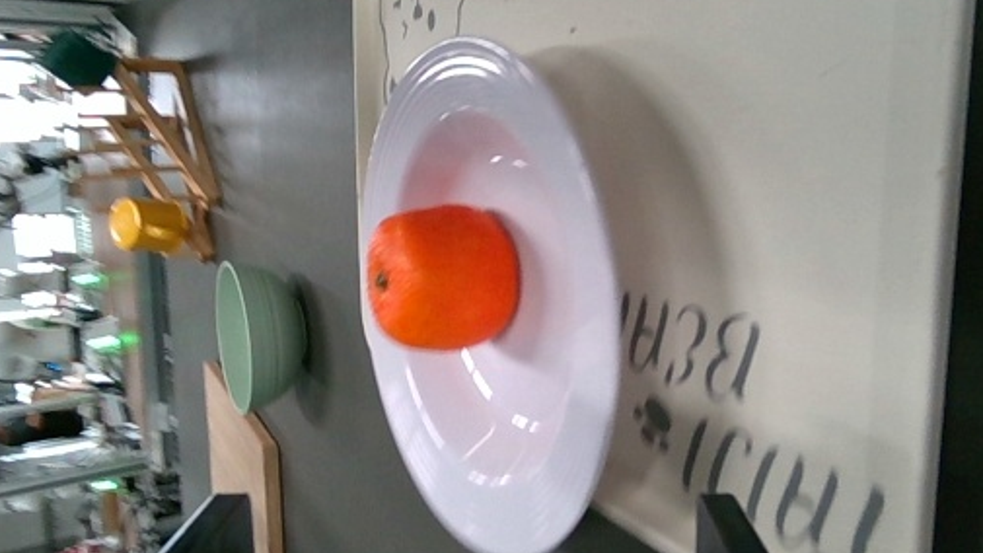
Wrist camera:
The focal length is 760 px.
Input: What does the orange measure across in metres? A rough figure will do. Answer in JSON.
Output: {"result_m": 0.07}
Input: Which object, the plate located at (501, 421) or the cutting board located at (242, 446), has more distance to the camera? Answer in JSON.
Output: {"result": "cutting board"}
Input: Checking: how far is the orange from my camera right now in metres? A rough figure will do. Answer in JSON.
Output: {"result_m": 0.32}
